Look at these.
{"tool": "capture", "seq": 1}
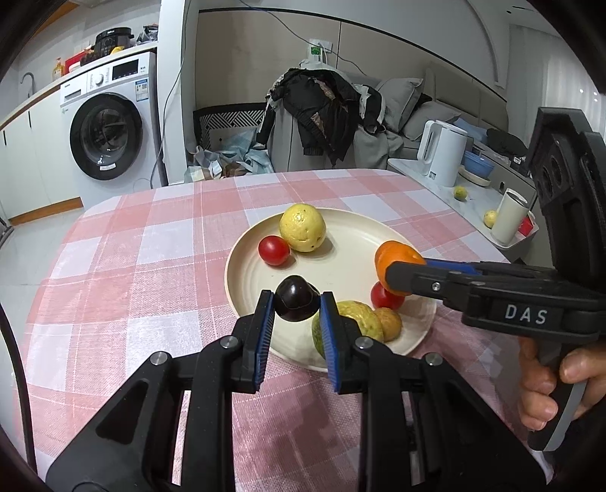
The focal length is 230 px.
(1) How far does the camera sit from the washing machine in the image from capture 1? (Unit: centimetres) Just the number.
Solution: 90.5
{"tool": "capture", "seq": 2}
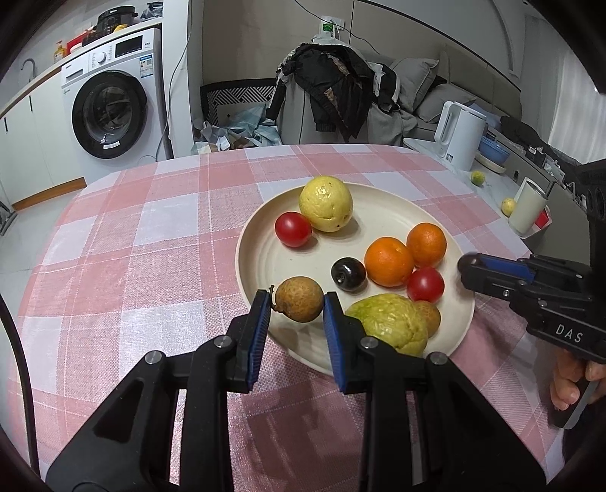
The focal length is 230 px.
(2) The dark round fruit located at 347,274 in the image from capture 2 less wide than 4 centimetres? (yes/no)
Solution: Yes
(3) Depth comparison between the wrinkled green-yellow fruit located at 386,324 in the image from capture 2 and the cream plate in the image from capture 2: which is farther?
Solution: cream plate
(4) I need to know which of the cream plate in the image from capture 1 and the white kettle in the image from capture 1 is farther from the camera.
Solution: white kettle
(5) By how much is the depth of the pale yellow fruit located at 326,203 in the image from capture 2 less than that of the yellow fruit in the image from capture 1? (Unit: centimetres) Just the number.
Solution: 3.7
